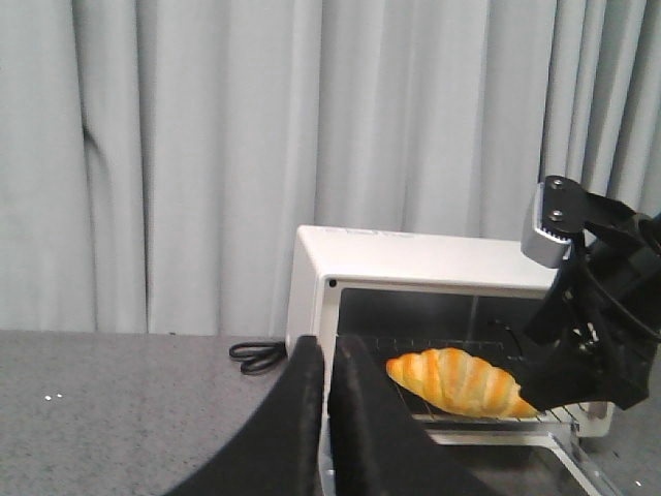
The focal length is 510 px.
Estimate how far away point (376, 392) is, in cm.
8.6
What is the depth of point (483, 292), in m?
0.529
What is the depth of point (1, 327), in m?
0.740
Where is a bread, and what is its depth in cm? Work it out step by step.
Position in the image: (460, 382)
Opposite edges: (451, 412), (475, 357)
Size in pixels = sqrt((475 - 451)^2 + (412 - 357)^2) = 60 px
Physical size ≈ 6.0 cm
Depth = focal length * physical size / size in pixels = 510 * 6.0 / 60 = 51.0 cm
